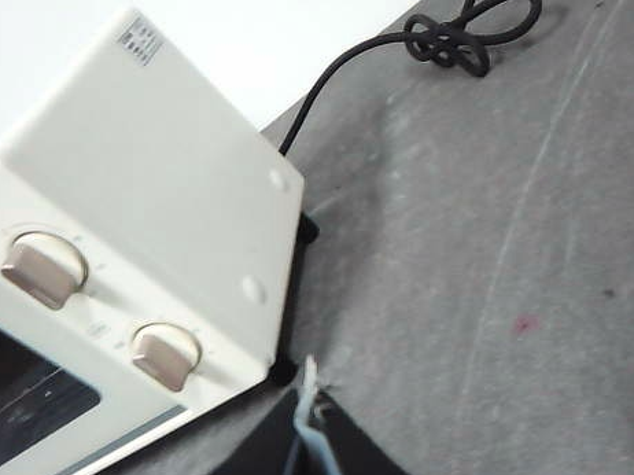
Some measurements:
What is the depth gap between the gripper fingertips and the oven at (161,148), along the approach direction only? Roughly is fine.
10 inches.

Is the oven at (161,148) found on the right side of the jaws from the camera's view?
No.

